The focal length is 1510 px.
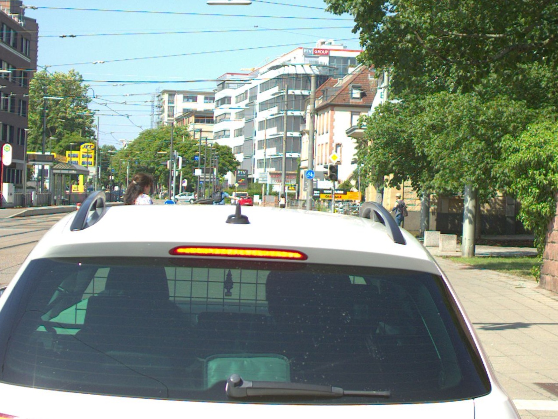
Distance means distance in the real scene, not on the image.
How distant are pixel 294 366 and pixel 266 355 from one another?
248mm

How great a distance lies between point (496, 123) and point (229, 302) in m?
35.4

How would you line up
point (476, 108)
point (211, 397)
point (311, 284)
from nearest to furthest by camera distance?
point (211, 397), point (311, 284), point (476, 108)

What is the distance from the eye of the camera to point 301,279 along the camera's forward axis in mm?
3943

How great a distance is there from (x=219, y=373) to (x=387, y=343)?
0.44 metres

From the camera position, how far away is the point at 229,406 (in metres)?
3.67

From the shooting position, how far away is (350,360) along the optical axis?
12.3 feet

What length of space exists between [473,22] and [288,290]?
2427 cm

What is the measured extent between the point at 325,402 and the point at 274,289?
35 centimetres

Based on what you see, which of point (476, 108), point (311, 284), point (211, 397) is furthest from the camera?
point (476, 108)

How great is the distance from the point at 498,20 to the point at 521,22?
3.41m

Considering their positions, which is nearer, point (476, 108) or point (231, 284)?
point (231, 284)

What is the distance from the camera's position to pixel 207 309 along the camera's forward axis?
3.83m

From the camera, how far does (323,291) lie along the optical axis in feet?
12.9

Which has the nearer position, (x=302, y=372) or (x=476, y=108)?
(x=302, y=372)

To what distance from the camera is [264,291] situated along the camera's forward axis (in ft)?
12.8

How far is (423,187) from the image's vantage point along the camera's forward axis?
58.9 metres

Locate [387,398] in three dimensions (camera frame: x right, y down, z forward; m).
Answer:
(0.26, 0.46, 3.69)

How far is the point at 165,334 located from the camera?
3.82 m

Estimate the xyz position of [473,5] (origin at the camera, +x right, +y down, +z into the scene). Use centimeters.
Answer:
(328, -340, 2553)

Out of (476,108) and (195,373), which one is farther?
(476,108)

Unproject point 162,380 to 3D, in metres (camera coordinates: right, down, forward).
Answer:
(-0.29, 0.42, 3.71)

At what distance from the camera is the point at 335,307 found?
3866 mm
